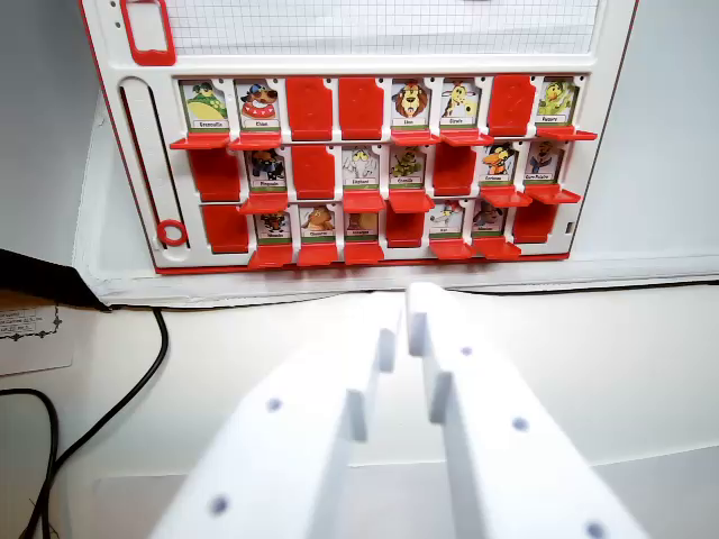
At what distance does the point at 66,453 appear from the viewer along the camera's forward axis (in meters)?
0.258

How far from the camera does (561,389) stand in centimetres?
29.4

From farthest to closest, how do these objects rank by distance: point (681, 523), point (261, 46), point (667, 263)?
point (667, 263) > point (681, 523) > point (261, 46)

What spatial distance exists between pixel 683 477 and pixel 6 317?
20.02 inches

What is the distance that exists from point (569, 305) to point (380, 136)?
207 mm

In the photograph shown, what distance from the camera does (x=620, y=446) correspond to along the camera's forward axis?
11.16 inches

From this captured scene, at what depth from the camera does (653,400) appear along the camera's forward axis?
0.296m

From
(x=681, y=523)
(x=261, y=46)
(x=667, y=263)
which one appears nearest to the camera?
(x=261, y=46)

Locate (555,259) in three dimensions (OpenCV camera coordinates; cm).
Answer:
(15.3, 0.4, 30.7)

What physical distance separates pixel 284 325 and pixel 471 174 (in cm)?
17.6

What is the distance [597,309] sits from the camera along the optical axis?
0.318 metres

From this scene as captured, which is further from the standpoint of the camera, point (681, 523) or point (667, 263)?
point (667, 263)

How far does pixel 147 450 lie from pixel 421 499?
0.617 feet

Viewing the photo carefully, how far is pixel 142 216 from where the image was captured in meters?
0.263

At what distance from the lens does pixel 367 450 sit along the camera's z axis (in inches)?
10.93

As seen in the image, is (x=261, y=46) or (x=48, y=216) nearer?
(x=261, y=46)

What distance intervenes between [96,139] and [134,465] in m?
0.253

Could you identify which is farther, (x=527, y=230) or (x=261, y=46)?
(x=527, y=230)

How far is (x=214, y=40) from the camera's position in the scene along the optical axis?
0.222 m

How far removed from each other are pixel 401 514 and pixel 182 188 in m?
0.261

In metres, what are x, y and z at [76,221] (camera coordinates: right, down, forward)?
(-0.220, -0.026, 0.303)

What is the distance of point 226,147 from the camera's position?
24.8 cm

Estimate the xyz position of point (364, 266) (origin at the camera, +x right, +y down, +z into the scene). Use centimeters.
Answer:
(0.3, 0.9, 29.9)
